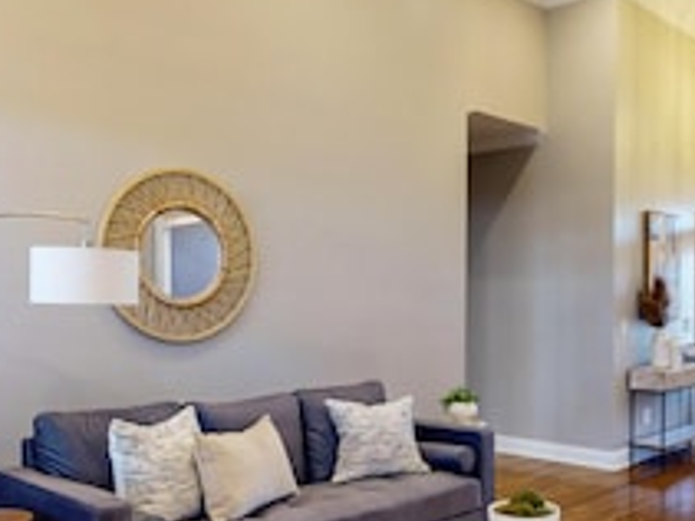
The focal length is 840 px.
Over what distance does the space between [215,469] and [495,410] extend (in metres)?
4.00

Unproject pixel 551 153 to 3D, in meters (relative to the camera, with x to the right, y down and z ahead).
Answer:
(1.72, -0.87, 6.73)

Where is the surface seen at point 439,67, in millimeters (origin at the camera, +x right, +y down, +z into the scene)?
(689, -1332, 5873)

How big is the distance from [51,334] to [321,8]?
2.45 metres

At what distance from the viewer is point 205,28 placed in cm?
460

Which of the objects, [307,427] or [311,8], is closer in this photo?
[307,427]

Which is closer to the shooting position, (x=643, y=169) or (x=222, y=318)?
(x=222, y=318)

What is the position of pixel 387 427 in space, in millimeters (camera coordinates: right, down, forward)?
(229, 845, 4200)

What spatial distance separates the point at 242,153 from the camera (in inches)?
186

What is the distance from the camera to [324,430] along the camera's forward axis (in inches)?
168

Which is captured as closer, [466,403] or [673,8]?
[466,403]

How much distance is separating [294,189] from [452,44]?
6.04 ft

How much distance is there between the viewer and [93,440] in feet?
11.9

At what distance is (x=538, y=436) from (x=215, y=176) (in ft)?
11.9

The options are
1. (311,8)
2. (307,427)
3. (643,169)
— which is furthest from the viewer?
(643,169)

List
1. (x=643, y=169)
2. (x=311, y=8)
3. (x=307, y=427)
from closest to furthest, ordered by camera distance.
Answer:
(x=307, y=427), (x=311, y=8), (x=643, y=169)

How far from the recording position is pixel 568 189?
6621 millimetres

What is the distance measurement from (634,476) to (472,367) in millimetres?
1799

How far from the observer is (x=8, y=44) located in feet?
13.0

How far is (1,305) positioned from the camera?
3.89 m

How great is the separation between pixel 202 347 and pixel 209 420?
62 cm

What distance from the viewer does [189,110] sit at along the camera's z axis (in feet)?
14.8

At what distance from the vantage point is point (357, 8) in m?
5.35
